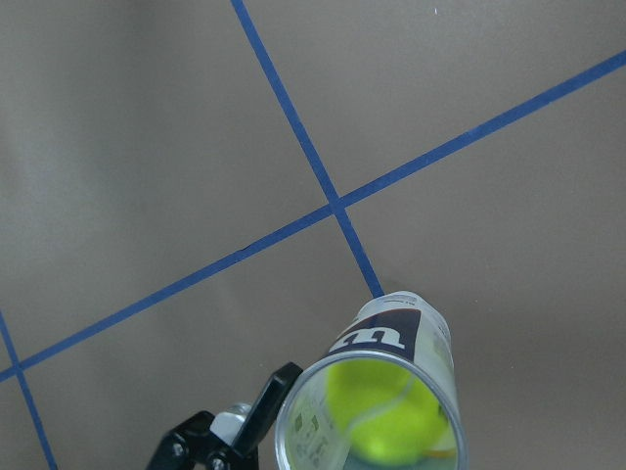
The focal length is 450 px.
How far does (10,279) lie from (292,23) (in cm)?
40.5

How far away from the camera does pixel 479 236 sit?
36.0 cm

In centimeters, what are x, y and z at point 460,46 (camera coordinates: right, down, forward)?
(11.8, -15.1, 36.4)

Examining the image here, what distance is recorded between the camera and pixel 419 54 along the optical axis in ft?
1.22

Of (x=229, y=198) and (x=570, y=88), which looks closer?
(x=570, y=88)

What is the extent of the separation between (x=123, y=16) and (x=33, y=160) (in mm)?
181

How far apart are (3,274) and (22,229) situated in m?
0.06

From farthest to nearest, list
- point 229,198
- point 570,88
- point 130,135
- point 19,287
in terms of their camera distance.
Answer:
point 19,287
point 130,135
point 229,198
point 570,88

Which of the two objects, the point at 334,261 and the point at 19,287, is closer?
the point at 334,261

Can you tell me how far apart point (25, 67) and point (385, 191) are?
413 millimetres

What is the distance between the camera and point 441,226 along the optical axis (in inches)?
14.50

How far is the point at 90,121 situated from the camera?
463 millimetres

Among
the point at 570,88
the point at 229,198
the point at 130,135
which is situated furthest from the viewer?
the point at 130,135

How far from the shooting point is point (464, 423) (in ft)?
1.19

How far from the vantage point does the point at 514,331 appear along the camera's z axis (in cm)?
35.3

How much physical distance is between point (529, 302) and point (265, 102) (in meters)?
0.28

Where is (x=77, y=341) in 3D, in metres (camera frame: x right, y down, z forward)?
(-0.246, 0.113, 0.470)

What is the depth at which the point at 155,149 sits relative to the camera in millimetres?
443

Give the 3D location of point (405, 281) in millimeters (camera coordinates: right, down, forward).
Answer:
(77, 40, 377)

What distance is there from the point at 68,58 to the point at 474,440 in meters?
0.53

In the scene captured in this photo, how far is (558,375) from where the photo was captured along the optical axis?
1.131 ft

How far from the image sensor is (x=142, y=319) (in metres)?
0.45

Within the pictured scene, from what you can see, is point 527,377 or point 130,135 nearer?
point 527,377
